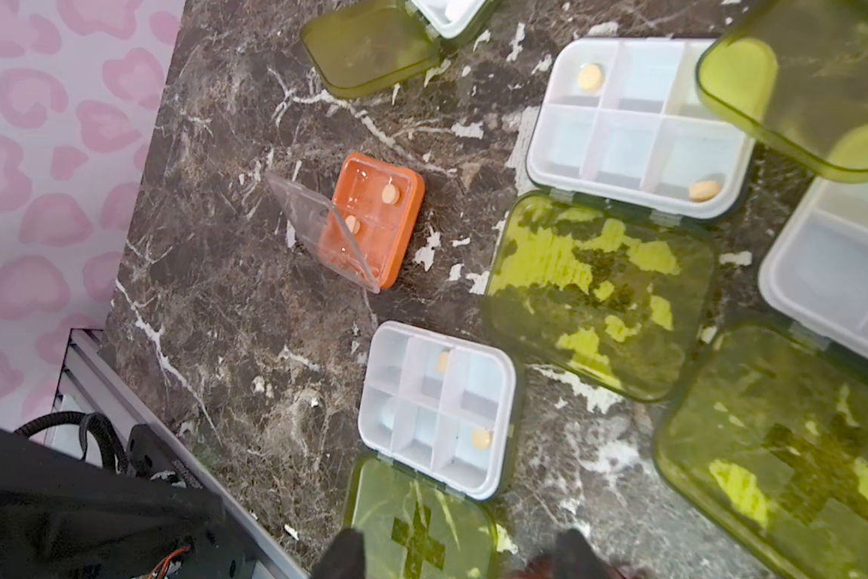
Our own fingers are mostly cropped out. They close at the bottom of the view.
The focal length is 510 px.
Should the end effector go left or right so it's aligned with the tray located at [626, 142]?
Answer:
Right
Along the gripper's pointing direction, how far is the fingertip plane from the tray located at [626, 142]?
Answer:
15.2cm
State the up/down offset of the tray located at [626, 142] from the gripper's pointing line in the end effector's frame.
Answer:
3.6cm up
